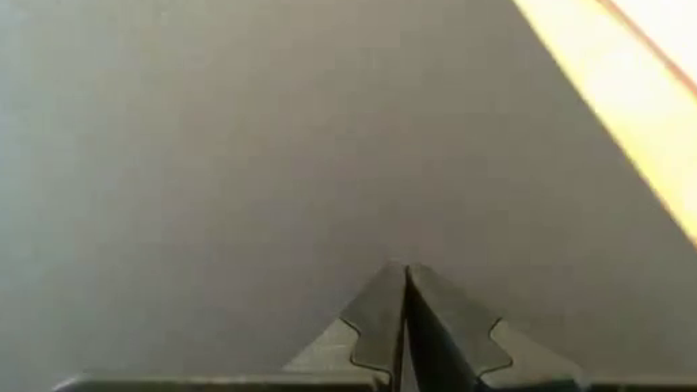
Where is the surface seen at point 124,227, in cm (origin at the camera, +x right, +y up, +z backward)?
(-6.0, -0.8, -11.8)

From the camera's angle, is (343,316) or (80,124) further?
(80,124)

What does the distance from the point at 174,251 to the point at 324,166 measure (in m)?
0.046

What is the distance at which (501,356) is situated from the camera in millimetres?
61

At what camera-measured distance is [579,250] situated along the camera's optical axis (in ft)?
0.374

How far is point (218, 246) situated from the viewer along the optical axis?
116mm

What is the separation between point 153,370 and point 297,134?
7.2cm

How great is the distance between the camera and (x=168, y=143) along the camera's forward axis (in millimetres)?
122

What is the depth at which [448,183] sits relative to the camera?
117 mm

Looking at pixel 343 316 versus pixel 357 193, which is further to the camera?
pixel 357 193

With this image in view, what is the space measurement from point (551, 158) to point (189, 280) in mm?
102

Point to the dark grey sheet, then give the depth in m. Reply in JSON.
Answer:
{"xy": [194, 137], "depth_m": 0.122}

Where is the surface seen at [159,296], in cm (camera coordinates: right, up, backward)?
(-4.9, -2.6, -11.4)

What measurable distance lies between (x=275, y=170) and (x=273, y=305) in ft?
0.118

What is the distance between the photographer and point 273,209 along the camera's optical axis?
11.8cm

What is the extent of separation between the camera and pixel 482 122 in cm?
12.0

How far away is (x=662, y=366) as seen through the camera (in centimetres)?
11.2
